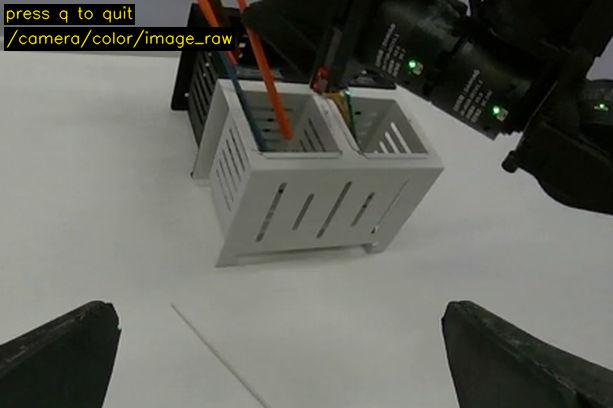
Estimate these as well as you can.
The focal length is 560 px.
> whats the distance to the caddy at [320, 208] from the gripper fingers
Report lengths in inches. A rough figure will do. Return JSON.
{"result_in": 14}
